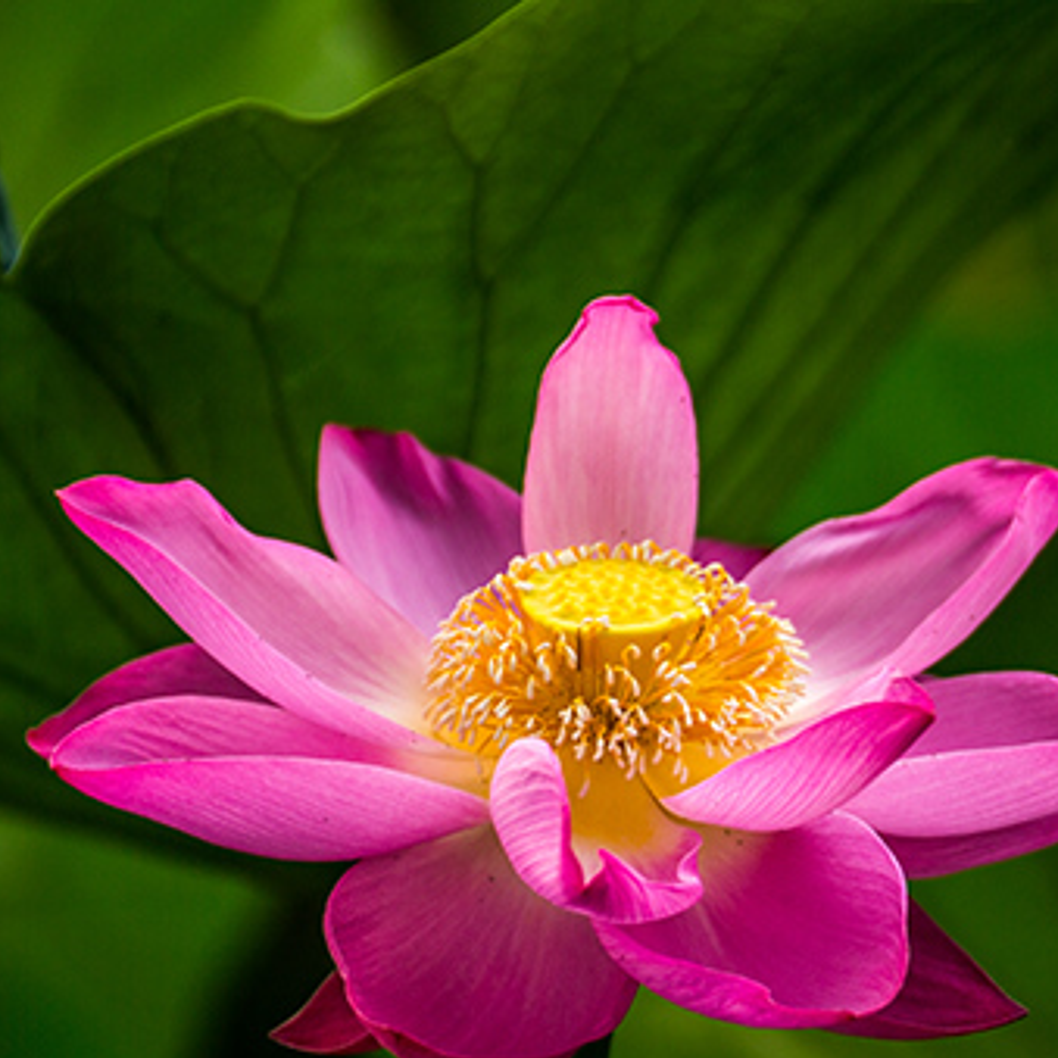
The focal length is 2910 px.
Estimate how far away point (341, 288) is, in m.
0.59
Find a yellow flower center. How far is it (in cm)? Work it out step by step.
Position in the image: (613, 666)
Opposite edges: (432, 660), (803, 669)
Apparent span = √((803 - 432)² + (669 - 660)²) = 371 px
True span ≈ 6.7 cm
Depth = focal length × true span / apparent span = 2910 × 6.7 / 371 = 52.6 cm
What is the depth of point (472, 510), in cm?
56.7
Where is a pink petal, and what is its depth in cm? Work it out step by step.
Position in the image: (260, 781)
Opposite edges: (60, 744), (485, 819)
Apparent span = √((485 - 60)² + (819 - 744)²) = 432 px
True span ≈ 7.0 cm
Depth = focal length × true span / apparent span = 2910 × 7.0 / 432 = 47.2 cm
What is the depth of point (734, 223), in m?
0.61
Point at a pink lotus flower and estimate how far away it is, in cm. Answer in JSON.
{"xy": [600, 731], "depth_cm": 52.2}
